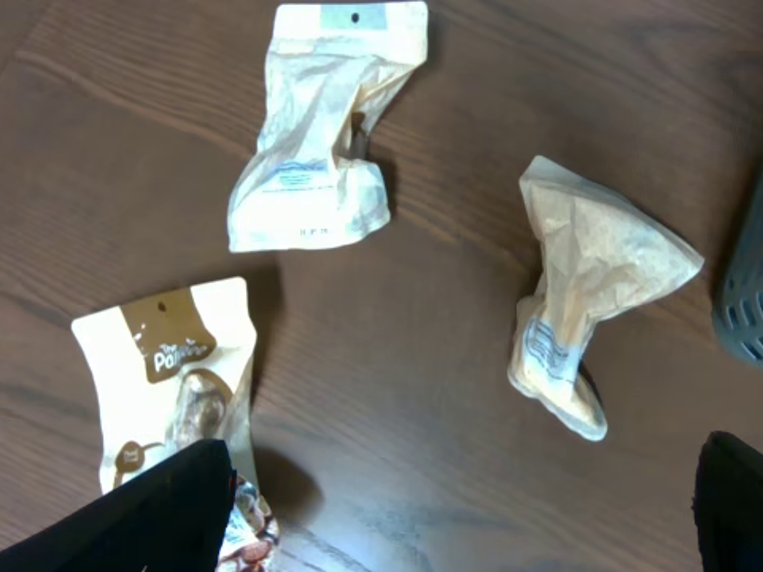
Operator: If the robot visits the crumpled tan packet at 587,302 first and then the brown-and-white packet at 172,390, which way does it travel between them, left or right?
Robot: left
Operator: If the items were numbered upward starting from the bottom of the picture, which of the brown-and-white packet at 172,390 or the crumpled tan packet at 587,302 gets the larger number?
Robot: the crumpled tan packet
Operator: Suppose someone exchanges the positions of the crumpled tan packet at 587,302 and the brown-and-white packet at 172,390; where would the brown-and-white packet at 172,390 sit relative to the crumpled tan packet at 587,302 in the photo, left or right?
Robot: right
